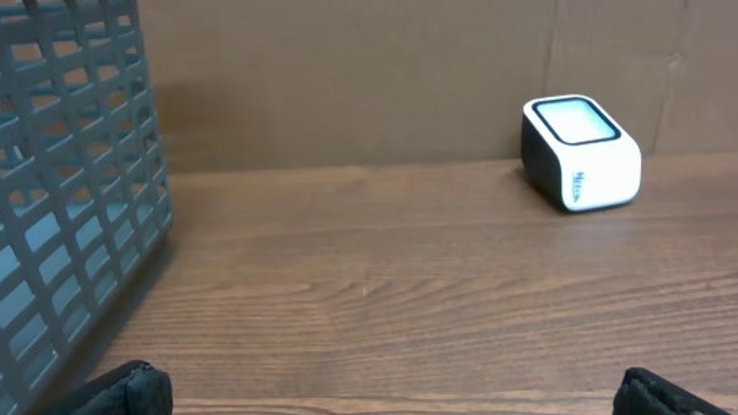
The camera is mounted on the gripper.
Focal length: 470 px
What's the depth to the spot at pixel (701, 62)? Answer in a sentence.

The z-distance from the camera to the spot at pixel (701, 62) is 53.9 cm.

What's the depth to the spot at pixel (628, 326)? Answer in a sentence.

The z-distance from the camera to the spot at pixel (628, 326) is 32.9 cm.

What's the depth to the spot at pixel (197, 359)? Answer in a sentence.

The z-distance from the camera to the spot at pixel (197, 359) is 34.0 cm.

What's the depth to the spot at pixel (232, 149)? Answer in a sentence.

The z-distance from the camera to the spot at pixel (232, 149) is 65.9 cm.

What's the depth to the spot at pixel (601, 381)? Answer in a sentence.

The z-distance from the camera to the spot at pixel (601, 381) is 28.9 cm.

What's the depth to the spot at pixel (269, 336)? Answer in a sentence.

The z-distance from the camera to the spot at pixel (269, 336) is 35.5 cm.

